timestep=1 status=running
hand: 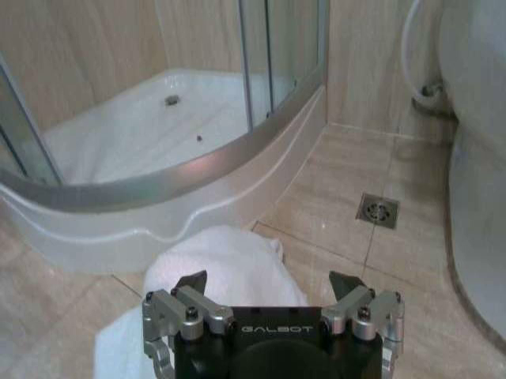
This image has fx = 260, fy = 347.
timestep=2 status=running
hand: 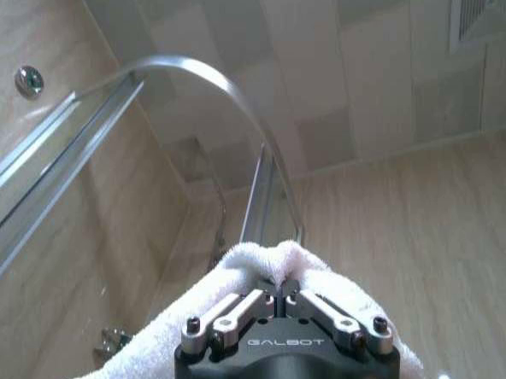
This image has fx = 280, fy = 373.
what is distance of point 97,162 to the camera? 121.1 cm from the camera.
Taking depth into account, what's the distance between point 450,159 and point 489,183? approx 16.7 cm
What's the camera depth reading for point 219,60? 125.1 cm.
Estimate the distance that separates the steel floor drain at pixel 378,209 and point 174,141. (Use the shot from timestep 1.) approx 65.7 cm
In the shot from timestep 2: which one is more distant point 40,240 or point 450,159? Point 450,159 is the farther one.
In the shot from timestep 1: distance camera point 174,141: That's 88.5 cm.
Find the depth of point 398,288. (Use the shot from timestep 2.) That's 97.3 cm.
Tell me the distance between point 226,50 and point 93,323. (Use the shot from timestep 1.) Straight line: 82.0 cm.
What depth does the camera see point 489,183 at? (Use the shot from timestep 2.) Roughly 106.5 cm from the viewpoint.
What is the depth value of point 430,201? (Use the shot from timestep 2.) 112.4 cm.
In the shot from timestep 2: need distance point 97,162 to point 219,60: Estimated: 62.3 cm.
